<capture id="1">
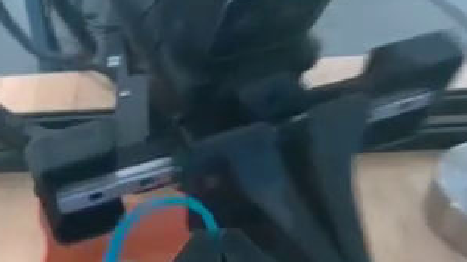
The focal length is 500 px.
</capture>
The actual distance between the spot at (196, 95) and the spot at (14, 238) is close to 27.1 centimetres.
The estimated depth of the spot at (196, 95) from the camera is 19.3 centimetres.
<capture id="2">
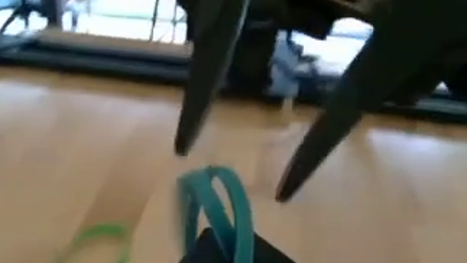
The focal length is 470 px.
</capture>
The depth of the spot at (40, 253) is 34.9 centimetres.
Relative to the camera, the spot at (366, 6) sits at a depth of 17.7 centimetres.
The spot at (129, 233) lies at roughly 38.3 centimetres from the camera.
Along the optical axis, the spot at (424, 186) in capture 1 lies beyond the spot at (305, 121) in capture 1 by 27.3 centimetres.
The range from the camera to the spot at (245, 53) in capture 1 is 19.4 centimetres.
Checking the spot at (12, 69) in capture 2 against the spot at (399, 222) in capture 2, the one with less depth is the spot at (399, 222) in capture 2.
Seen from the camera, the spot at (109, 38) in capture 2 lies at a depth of 72.7 centimetres.
